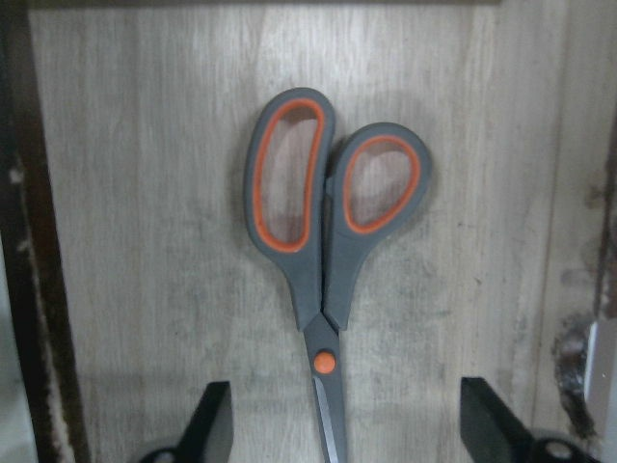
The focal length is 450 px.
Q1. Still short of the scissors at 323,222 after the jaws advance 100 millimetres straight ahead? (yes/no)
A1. No.

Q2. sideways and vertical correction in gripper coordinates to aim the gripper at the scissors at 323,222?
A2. Left: 6 millimetres; up: 58 millimetres.

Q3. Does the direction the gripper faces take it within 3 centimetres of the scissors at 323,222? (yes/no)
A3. No.

